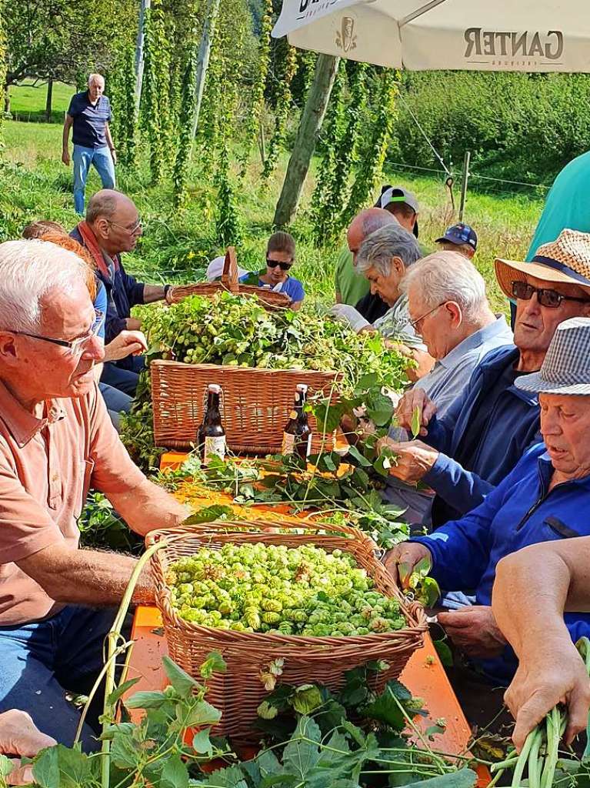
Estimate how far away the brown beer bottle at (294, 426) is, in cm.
331.6
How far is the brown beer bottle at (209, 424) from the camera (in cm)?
324.8
